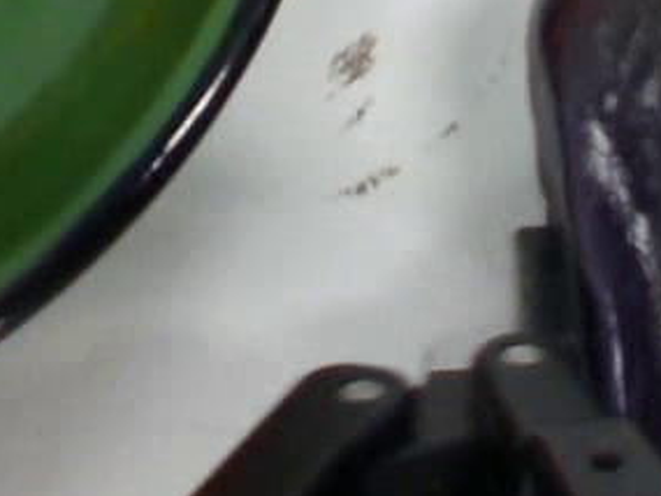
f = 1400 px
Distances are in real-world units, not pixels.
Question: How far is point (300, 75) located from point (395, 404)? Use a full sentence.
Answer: A string stretched from point (300, 75) to point (395, 404) would measure 3.4 inches.

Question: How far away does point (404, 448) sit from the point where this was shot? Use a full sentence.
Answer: The picture puts point (404, 448) at a depth of 5.7 inches.

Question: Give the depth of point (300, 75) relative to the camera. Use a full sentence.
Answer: The estimated depth of point (300, 75) from the camera is 8.6 inches.

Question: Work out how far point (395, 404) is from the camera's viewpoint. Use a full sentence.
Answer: The distance from the camera to point (395, 404) is 5.7 inches.

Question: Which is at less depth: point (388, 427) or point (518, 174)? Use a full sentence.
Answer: Of point (388, 427) and point (518, 174), nearest the camera position is point (388, 427).

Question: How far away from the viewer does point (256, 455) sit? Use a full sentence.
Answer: The depth of point (256, 455) is 5.3 inches.

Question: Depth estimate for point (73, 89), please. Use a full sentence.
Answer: The distance from the camera to point (73, 89) is 8.4 inches.

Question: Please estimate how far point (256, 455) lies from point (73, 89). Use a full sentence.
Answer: The distance from point (256, 455) to point (73, 89) is 3.7 inches.

